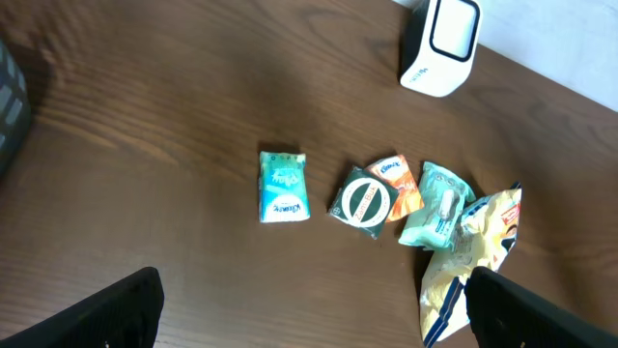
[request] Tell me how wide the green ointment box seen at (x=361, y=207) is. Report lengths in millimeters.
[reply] Close to 61 mm.
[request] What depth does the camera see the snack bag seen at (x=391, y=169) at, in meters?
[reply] Roughly 0.387 m from the viewpoint.
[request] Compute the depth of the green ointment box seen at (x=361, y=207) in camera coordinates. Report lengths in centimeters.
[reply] It's about 35.5 cm away.
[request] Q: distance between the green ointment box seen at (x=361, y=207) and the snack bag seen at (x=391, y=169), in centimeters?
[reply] Just about 6.8 cm.
